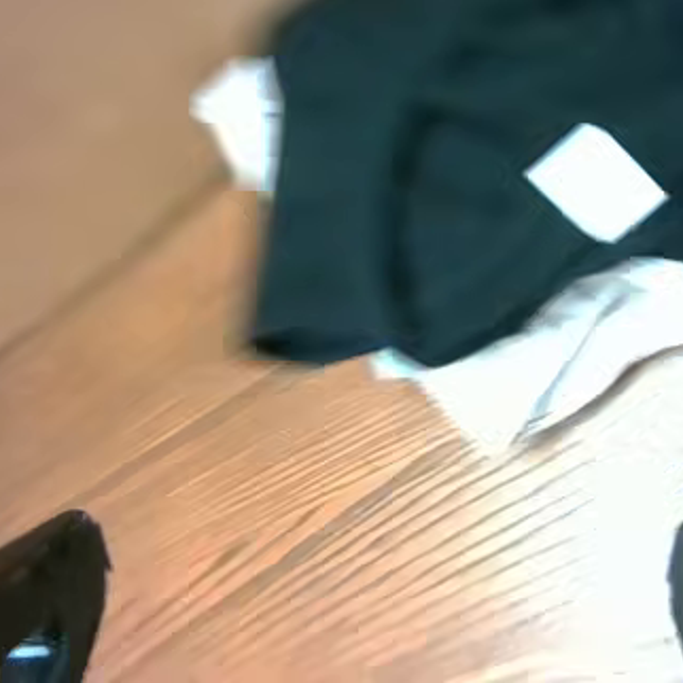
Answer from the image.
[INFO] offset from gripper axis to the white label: 69 mm to the right, 11 mm up
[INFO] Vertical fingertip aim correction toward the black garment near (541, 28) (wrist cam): up
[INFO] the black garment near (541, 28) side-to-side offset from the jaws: 57 mm to the right
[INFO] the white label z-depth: 240 mm
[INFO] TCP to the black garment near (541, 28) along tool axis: 207 mm
